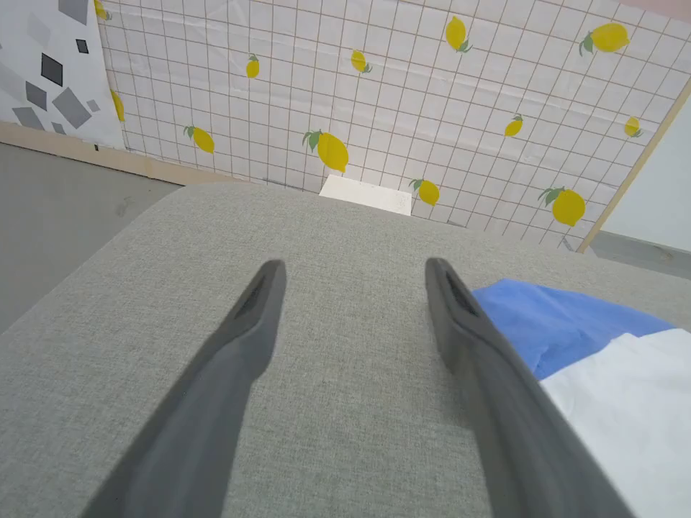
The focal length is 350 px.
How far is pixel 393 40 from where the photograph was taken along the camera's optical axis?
2.277 ft

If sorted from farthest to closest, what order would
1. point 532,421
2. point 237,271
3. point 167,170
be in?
1. point 167,170
2. point 237,271
3. point 532,421

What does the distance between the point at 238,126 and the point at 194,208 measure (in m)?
0.589

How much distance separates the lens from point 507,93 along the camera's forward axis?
2.363ft

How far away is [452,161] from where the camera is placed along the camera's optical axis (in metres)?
0.827

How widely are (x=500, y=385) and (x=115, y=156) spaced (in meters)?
1.181

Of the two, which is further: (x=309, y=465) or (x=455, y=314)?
(x=309, y=465)

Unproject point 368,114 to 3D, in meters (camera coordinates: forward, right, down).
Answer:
(0.792, 0.052, -0.333)

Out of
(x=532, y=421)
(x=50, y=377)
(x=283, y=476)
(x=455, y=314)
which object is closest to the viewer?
(x=532, y=421)

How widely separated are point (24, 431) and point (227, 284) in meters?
0.141

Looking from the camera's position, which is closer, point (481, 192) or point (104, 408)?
point (104, 408)

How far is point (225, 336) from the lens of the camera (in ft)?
0.270

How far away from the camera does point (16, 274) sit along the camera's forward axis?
0.697 metres

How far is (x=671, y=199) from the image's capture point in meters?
0.977

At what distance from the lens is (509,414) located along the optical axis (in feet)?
0.215

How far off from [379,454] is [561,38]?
2.631 ft

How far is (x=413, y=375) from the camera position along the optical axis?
0.224 metres

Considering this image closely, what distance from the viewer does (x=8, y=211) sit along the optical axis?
2.721 ft

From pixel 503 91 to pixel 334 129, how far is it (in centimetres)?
37.4

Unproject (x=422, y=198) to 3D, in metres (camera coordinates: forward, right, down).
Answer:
(0.900, 0.196, -0.158)

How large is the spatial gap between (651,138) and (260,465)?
37.62 inches

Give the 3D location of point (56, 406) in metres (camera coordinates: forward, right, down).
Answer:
(0.186, -0.157, 0.080)

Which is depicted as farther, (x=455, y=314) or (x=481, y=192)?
(x=481, y=192)
